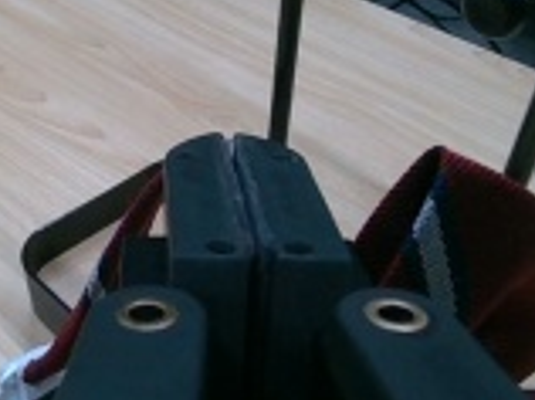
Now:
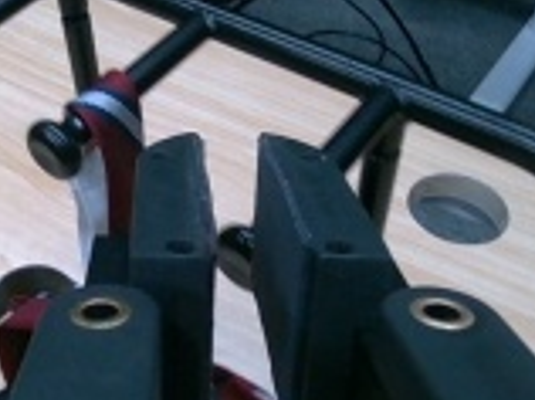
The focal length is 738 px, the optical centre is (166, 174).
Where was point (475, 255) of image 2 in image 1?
out of view
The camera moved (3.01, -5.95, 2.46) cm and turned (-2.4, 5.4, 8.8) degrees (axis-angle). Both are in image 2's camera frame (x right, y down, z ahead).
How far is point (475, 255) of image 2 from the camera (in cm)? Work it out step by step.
Same point in image 1: out of view, so can't triangulate
Estimated depth ~ 35.1 cm
